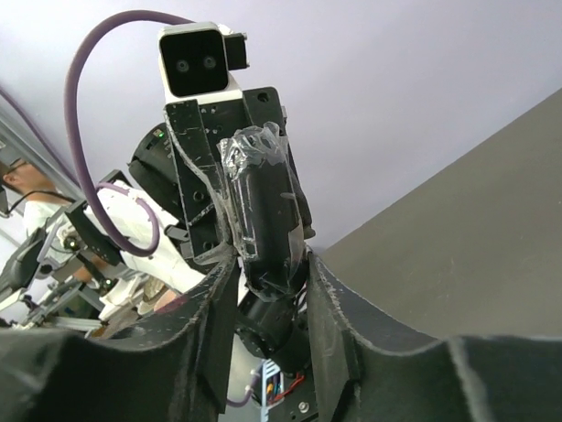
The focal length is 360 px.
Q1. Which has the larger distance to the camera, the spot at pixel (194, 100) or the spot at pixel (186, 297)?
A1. the spot at pixel (194, 100)

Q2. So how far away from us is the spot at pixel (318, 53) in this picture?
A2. about 64.7 cm

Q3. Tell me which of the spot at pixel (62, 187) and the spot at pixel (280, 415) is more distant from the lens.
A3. the spot at pixel (62, 187)

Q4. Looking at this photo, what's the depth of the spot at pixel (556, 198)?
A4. about 47.0 cm

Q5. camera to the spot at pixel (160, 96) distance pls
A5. about 67.5 cm

